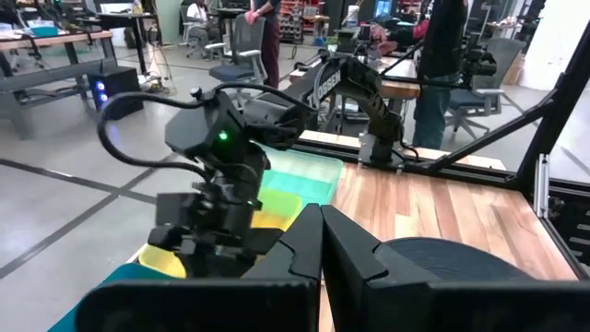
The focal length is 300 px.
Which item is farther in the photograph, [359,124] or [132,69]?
[132,69]

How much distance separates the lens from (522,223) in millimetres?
654

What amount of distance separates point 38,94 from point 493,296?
3884 mm

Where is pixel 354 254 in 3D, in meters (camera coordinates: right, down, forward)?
(0.013, 0.020, 0.069)

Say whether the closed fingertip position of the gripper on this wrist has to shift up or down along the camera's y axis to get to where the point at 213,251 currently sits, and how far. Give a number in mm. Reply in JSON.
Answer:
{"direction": "down", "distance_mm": 68}

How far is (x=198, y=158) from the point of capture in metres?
0.31

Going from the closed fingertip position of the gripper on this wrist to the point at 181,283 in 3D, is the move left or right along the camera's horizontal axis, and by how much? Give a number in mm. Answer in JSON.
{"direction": "left", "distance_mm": 23}

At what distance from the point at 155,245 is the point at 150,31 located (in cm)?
489.4

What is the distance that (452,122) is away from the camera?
116.60 inches

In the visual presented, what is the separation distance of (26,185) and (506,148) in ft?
12.48

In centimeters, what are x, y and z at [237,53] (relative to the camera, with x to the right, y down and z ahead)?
(-61.3, -118.7, 306.5)

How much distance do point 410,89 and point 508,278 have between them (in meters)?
1.30

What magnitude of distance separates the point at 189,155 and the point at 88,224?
182.4 centimetres

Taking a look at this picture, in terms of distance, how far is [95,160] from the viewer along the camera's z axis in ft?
7.71

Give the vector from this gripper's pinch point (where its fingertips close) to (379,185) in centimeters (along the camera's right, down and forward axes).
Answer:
(20.2, 2.6, 65.7)

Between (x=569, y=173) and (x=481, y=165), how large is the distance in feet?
7.64

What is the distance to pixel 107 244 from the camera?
1.59 metres

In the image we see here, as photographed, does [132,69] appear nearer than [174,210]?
No

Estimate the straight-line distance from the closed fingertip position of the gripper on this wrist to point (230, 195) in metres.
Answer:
0.23

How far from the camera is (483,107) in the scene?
111.10 inches

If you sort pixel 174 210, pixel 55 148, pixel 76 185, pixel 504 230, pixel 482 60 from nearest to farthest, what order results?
1. pixel 174 210
2. pixel 504 230
3. pixel 482 60
4. pixel 76 185
5. pixel 55 148

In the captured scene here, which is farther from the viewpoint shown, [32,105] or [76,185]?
[32,105]

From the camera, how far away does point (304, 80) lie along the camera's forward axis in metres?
0.46

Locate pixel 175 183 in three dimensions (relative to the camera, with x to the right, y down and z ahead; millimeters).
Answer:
(-861, 111, 2115)

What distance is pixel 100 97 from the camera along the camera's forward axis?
292.3cm

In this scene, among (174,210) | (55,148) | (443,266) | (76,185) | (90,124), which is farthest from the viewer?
(90,124)

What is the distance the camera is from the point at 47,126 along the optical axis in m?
2.86
